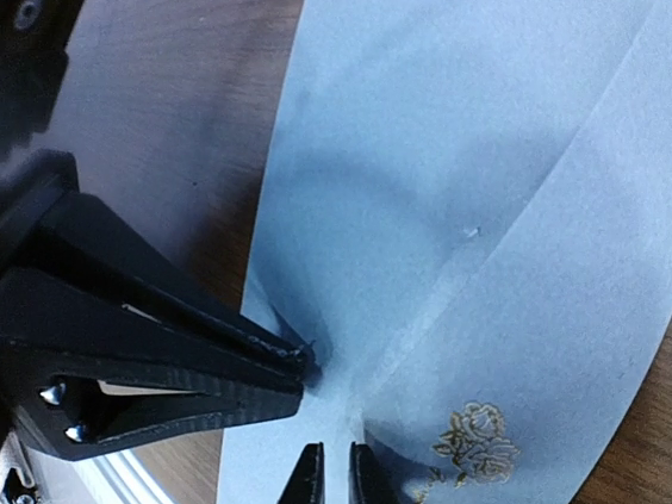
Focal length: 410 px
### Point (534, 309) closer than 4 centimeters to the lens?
no

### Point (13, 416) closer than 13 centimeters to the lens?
yes

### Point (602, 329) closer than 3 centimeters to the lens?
no

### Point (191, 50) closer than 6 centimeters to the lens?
no

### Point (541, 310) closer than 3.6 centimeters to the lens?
no

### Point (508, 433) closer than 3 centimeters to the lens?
no

